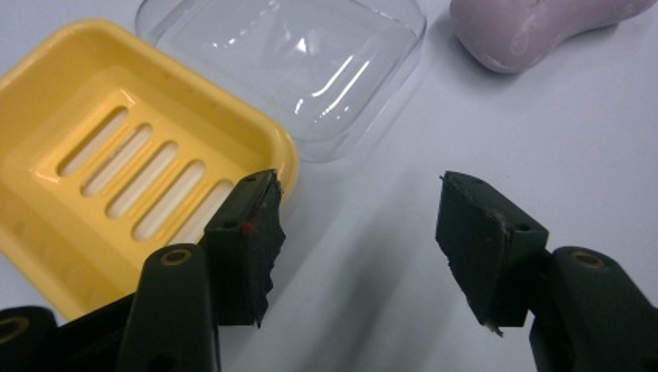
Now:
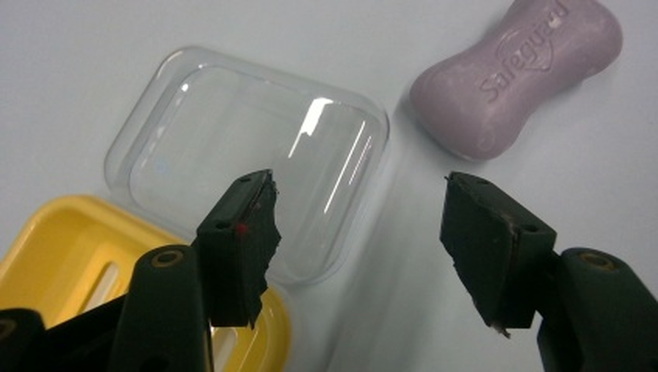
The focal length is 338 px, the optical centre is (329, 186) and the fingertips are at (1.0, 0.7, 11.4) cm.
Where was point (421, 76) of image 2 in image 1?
out of view
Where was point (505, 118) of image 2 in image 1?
[541, 24]
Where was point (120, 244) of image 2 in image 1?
[136, 92]
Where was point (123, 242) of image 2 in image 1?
[140, 89]
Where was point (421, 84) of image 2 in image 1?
out of view
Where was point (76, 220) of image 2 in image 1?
[100, 55]
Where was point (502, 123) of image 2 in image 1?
[538, 28]
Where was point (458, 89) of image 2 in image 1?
out of view
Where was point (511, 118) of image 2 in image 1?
[547, 26]
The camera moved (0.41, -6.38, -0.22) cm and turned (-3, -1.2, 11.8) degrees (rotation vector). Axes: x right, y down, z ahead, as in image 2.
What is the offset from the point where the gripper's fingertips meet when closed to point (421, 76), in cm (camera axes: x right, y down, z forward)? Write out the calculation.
Same point in image 1: out of view, so can't triangulate
Depth ≈ 15.1 cm
Right of the camera = (x - centre x) × depth / focal length = (421 - 329) × 15.1 / 338 = 4.1 cm
Down from the camera = (y - centre y) × depth / focal length = (76 - 186) × 15.1 / 338 = -4.9 cm
From the fingertips = (right, down, depth) - fingertips = (4.1, -4.9, 15.1) - (1.0, 0.7, 11.4) = (3.1, -5.6, 3.7) cm
Between the fingers? no
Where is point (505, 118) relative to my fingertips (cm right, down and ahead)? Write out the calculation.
Same point in image 1: (541, 24)
Lens distortion: small
Without the rotation = (541, 24) rotated by (3, 1.2, -11.8) degrees = (516, -43)
Shift in y = -43 - 118 = -161 px
Pixels from centre = -43 - 186 = -229 px
Depth = (focal length × move down - pixels from centre × move ahead) / shift = (338 × (-6.38) - (-229) × (-0.22)) / (-161) = (-2156.44 - 50.38) / (-161) = -2206.82 / (-161) = 13.7 cm
Right of the camera = (x - centre x) × depth / focal length = (505 - 329) × 13.7 / 338 = 7.1 cm
Down from the camera = (y - centre y) × depth / focal length = (118 - 186) × 13.7 / 338 = -2.8 cm
From the fingertips = (right, down, depth) - fingertips = (7.1, -2.8, 13.7) - (1.0, 0.7, 11.4) = (6.1, -3.5, 2.3) cm
Between the fingers? no
